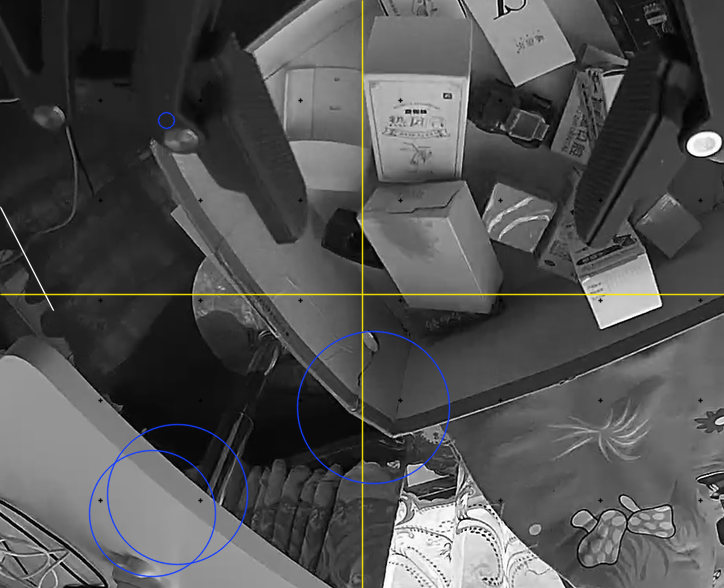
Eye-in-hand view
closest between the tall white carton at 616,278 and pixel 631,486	The tall white carton at 616,278.
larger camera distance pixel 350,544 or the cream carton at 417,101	Pixel 350,544.
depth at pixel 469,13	246 mm.
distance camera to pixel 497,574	719 mm.
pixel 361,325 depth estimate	364 mm.
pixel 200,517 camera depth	264 mm.
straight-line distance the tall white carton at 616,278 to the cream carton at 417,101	138 mm.
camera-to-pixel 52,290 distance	1262 mm.
